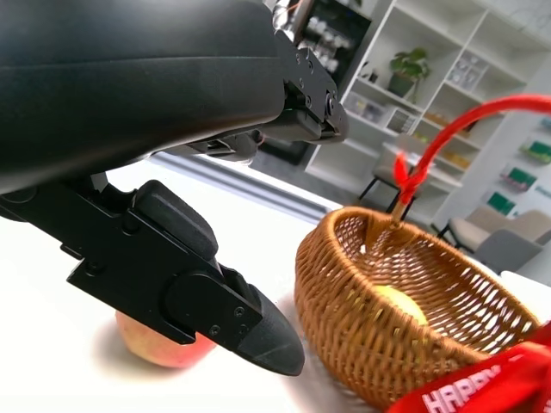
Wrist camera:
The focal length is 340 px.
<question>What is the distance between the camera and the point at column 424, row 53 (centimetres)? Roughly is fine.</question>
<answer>348 centimetres</answer>
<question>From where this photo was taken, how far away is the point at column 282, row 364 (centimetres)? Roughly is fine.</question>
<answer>11 centimetres</answer>
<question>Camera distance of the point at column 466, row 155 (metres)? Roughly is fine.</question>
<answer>3.65 metres</answer>
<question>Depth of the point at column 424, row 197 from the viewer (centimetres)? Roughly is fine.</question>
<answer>382 centimetres</answer>
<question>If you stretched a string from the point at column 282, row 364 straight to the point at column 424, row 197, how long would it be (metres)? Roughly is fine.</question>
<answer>4.06 metres</answer>
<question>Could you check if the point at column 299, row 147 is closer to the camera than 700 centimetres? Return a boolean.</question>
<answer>true</answer>
